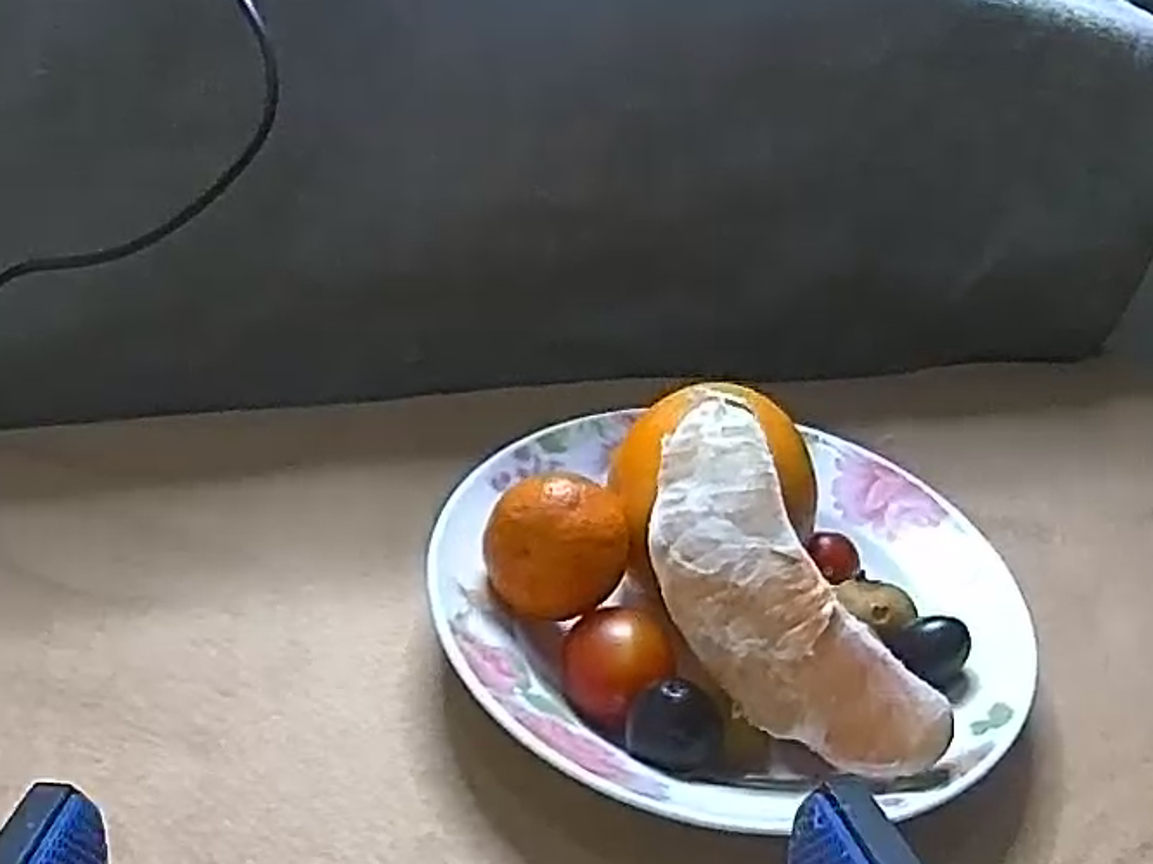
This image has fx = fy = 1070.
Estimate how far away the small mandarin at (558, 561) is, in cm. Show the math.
Real size ~ 4.0 cm
Opposite edges: (546, 472), (566, 620)
Apparent size = sqrt((566 - 546)**2 + (620 - 472)**2) = 149 px
Depth = focal length * real size / apparent size = 1070 * 4.0 / 149 = 28.7 cm
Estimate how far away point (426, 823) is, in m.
0.261
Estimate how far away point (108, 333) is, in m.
0.372
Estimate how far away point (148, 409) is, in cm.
39.4
